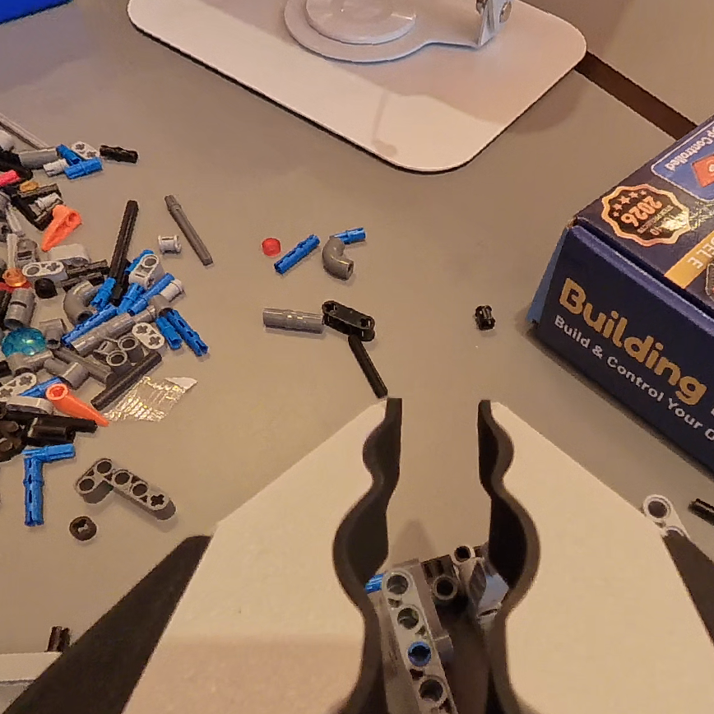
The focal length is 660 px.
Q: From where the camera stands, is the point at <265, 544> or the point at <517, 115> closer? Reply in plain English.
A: Checking the point at <265, 544> against the point at <517, 115>, the one with less depth is the point at <265, 544>.
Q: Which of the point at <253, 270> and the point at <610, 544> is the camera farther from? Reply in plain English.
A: Between the point at <253, 270> and the point at <610, 544>, the greater distance from the camera belongs to the point at <253, 270>.
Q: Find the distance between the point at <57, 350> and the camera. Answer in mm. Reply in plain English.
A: Along the camera's viewing axis, the point at <57, 350> is 275 millimeters out.
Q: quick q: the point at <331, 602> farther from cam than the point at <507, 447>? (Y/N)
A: N
